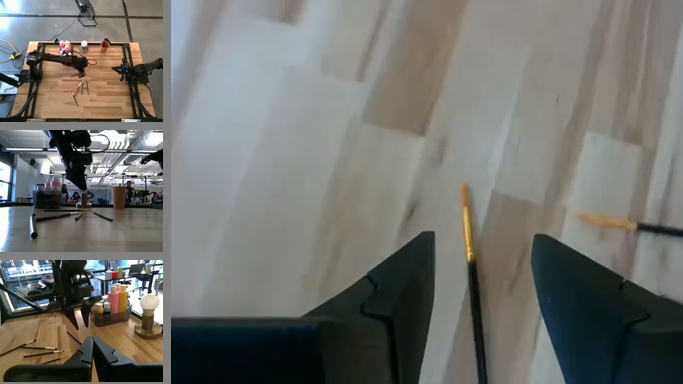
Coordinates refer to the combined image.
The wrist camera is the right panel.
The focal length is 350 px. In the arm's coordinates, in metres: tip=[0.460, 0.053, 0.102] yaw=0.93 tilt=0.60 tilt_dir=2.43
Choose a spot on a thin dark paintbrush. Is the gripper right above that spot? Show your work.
Thin dark paintbrush: at (473, 280)
Where the gripper would land: (465, 267)
Error right in the picture ~ 0.005 m
Error up in the picture ~ -0.006 m
Picture right, in the arm's axes = (cos(yaw), sin(yaw)) = (cos(0.93), sin(0.93)) = (0.598, 0.802)
Picture up, in the arm's axes = (-sin(yaw), cos(yaw)) = (-0.802, 0.598)
Move = error right * picture right + error up * picture up = 0.005 * (0.598, 0.802) + (-0.006) * (-0.802, 0.598) = (0.008, 0.000) m
Goal = tip + move = (0.460, 0.053) + (0.008, 0.000) = (0.468, 0.053) m
Distance to move = sqrt(0.008**2 + 0.000**2) = 0.008 m
Lined up (within 0.02 m)? 0.008 < 0.02, so yes
